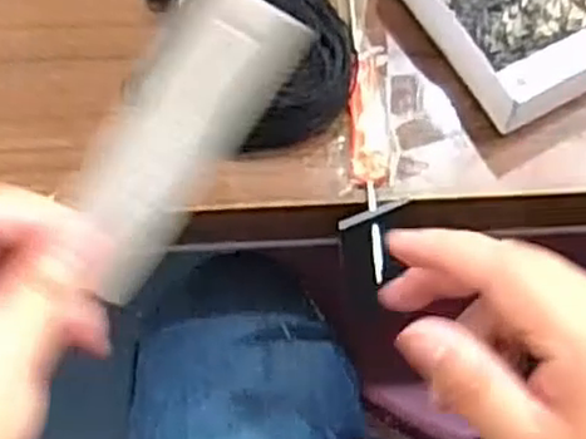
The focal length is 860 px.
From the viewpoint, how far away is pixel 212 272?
518mm

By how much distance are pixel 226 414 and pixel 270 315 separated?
0.06 meters

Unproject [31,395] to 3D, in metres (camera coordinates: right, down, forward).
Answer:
(-0.088, 0.060, 0.295)

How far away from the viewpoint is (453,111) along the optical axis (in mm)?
389

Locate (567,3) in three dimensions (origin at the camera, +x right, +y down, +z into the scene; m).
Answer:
(0.132, -0.104, 0.410)

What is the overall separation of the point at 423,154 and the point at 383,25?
0.232 feet

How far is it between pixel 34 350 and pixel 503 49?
248 mm

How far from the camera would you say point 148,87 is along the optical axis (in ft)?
0.90

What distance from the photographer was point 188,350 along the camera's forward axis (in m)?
0.48

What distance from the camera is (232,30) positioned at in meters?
0.27

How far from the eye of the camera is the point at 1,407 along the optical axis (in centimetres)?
28.6

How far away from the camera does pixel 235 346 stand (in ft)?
1.58

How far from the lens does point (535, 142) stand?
38.3 cm

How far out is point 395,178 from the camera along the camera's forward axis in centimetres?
37.9

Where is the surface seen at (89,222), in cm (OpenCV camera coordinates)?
(-6.8, 0.1, 29.4)
